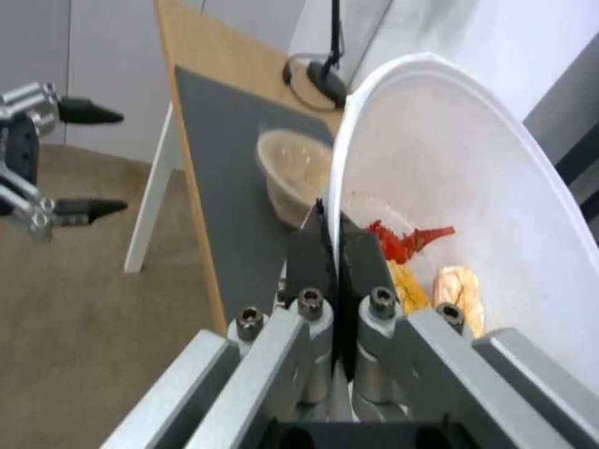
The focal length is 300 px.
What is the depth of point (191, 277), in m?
1.268
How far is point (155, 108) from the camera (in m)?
1.378
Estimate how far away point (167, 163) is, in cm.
88.3
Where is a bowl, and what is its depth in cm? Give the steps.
Position in the image: (294, 161)
Edges: (272, 204), (304, 135)
Apparent size = sqrt((304 - 272)**2 + (204 - 135)**2) = 76 px
Real size ~ 13.3 cm
Depth = focal length * real size / apparent size = 300 * 13.3 / 76 = 52.5 cm
